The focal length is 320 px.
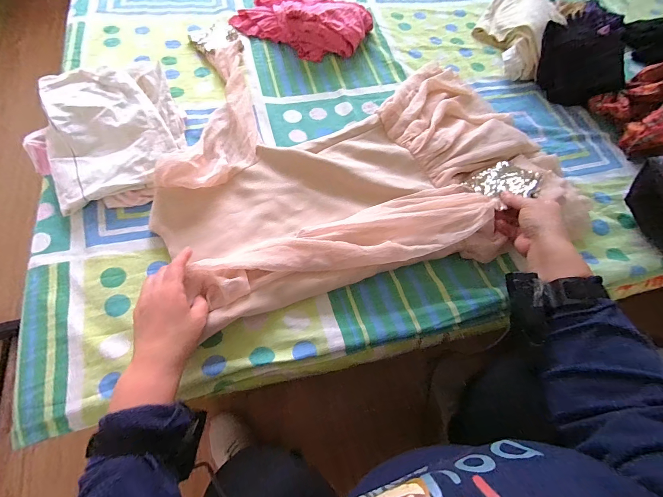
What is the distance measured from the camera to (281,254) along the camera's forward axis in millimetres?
463

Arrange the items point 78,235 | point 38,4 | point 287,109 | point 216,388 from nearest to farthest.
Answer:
point 216,388
point 78,235
point 287,109
point 38,4

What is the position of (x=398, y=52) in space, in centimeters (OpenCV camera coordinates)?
(15.6, -45.6, 73.9)

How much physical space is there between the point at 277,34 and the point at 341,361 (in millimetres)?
713

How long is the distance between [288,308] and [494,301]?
30.8cm

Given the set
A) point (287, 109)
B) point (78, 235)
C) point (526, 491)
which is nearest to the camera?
point (526, 491)

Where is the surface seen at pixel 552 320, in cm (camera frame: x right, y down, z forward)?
(26.2, 8.5, 38.4)

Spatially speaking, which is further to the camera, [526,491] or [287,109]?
[287,109]

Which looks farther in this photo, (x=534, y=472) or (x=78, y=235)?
(x=78, y=235)

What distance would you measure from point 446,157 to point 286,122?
31.3 centimetres

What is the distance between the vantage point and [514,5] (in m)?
0.792

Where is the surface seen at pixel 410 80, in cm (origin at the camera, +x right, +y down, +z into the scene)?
(16.9, -35.9, 67.8)

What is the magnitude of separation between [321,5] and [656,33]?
0.761 meters

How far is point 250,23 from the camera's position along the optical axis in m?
0.729

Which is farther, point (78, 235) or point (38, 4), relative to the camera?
point (38, 4)

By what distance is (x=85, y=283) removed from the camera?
1.514 feet

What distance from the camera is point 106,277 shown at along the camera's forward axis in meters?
0.465

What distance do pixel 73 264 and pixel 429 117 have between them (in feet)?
2.145

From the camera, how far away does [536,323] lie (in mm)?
393

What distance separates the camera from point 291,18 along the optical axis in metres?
0.664

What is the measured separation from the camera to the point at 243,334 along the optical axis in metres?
0.456

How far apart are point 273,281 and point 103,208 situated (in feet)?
1.011

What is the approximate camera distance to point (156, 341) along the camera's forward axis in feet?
1.150
